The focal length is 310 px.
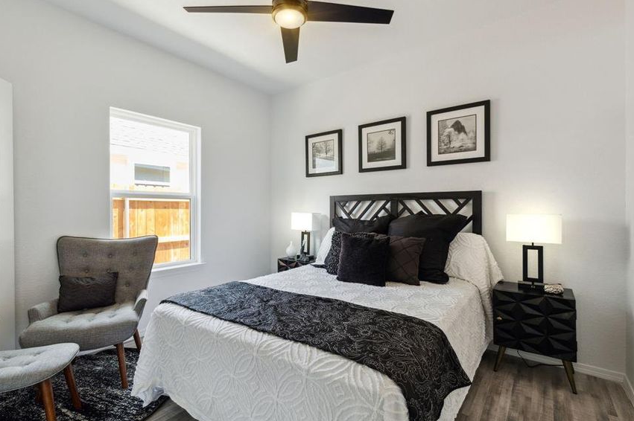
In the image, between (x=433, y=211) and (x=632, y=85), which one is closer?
(x=632, y=85)

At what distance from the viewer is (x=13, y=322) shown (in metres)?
2.17

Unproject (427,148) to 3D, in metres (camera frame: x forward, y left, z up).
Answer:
(3.09, -1.10, 0.62)

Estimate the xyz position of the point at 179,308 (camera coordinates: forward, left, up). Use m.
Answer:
(1.83, 0.83, -0.59)

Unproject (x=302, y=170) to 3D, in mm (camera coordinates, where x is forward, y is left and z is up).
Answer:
(4079, 192, 532)

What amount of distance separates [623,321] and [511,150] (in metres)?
1.49

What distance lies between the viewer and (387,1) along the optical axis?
7.81 ft

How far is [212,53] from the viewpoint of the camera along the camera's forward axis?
125 inches

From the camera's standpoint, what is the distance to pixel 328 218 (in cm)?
381

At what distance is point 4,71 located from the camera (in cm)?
216

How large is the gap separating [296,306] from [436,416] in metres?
0.87

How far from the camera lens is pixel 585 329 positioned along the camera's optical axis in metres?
2.41

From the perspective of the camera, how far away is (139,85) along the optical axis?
2946 millimetres

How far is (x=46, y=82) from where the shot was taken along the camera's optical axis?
7.77 feet

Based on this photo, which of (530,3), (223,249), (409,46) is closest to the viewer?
(530,3)

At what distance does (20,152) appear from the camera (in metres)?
2.23

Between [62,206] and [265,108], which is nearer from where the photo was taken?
[62,206]

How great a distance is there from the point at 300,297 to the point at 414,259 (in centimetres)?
100

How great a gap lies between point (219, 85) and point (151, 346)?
299 centimetres

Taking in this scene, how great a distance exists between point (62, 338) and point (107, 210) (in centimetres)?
121

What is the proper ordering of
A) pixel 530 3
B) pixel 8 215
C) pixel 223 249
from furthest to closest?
pixel 223 249 > pixel 530 3 > pixel 8 215

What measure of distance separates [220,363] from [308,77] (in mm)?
3357

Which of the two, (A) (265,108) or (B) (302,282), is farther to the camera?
(A) (265,108)
